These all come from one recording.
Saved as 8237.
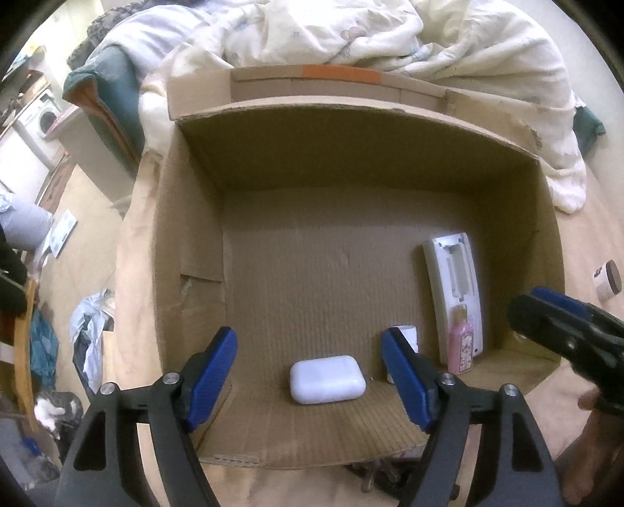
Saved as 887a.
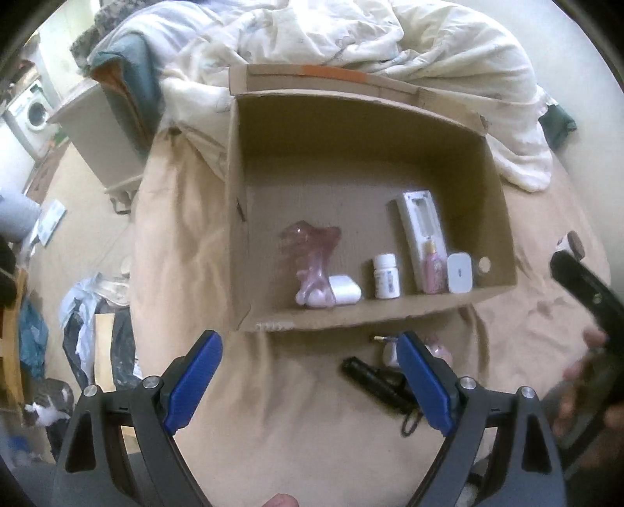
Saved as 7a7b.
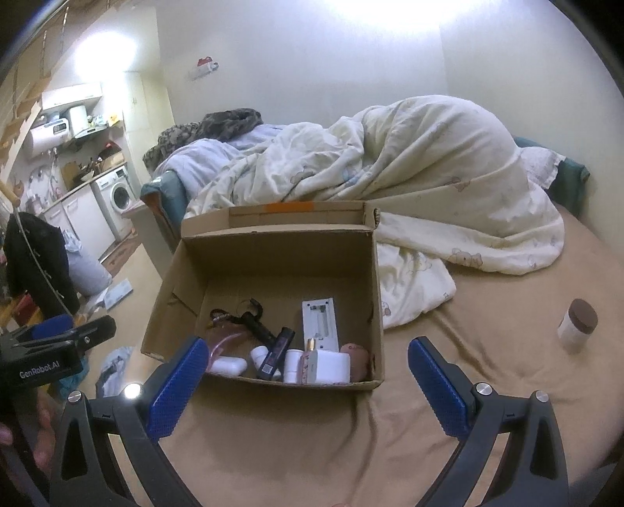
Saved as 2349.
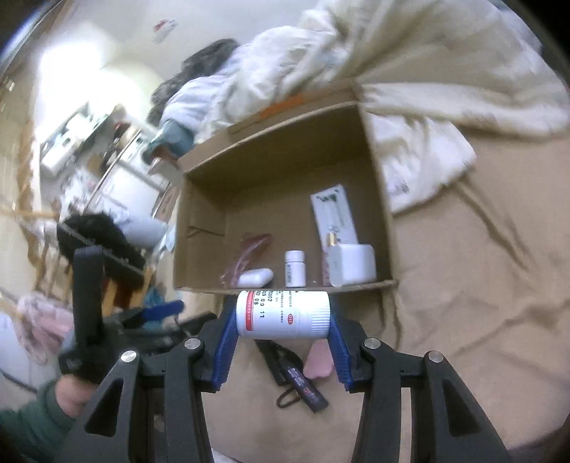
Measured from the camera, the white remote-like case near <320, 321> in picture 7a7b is 32 cm away.
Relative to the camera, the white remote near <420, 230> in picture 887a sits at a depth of 26 cm.
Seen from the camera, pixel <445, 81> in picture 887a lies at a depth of 31 cm.
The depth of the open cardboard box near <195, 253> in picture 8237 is 14 cm.
